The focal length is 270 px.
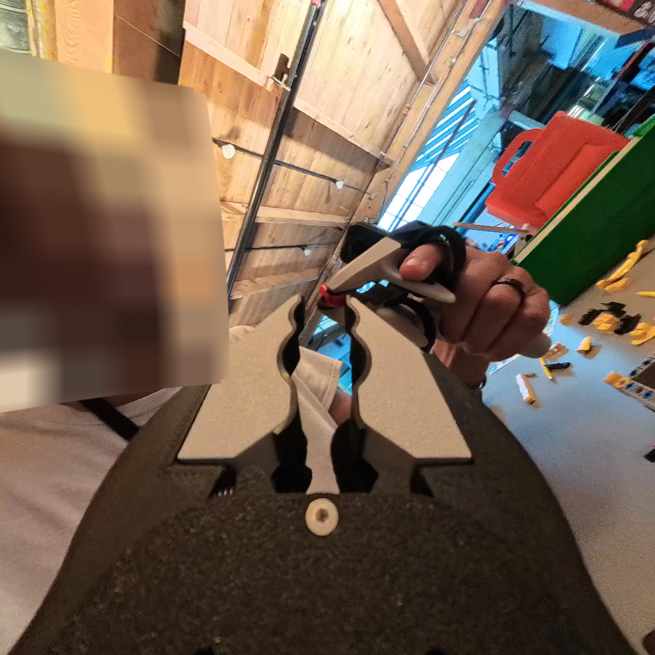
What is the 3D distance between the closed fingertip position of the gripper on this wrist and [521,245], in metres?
1.059

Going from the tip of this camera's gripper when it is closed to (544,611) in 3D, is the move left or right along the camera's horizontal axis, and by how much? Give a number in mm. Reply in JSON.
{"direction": "right", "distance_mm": 32}

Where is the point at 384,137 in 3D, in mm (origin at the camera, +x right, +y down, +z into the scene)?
(980, -3232, 4687)

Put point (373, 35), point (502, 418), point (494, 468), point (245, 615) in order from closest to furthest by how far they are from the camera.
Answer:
point (245, 615) < point (494, 468) < point (502, 418) < point (373, 35)

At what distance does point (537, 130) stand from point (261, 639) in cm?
122.0

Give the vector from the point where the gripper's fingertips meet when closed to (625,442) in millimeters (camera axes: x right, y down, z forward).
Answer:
(204, 93, 35)

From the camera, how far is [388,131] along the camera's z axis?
15.265ft

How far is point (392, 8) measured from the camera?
9.737 feet

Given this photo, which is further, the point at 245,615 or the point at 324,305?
the point at 324,305

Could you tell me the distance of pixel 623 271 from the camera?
14.54 inches

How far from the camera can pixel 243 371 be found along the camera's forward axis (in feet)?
0.286

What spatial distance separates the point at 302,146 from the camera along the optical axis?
3.531 m

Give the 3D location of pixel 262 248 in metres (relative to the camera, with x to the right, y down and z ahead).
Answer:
(-0.999, -1.208, 4.223)

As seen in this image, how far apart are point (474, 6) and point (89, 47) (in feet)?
16.610

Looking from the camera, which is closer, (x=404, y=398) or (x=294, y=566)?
(x=294, y=566)

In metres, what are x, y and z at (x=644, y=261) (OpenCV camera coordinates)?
(0.402, -0.084, 0.349)

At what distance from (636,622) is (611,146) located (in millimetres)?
1115

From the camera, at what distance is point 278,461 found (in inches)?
2.86

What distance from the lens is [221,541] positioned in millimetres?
47

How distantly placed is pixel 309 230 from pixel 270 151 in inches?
84.80

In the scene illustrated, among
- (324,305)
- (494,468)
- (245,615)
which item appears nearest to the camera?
(245,615)

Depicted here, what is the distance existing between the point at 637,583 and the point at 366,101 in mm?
4942

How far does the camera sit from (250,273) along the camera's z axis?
441.6 centimetres

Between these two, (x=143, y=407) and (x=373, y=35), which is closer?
(x=143, y=407)

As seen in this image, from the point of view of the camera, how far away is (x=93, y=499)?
0.056m

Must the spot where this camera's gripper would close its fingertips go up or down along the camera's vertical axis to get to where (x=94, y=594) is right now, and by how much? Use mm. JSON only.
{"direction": "down", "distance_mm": 55}

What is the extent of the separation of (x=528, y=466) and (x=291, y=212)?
4486mm
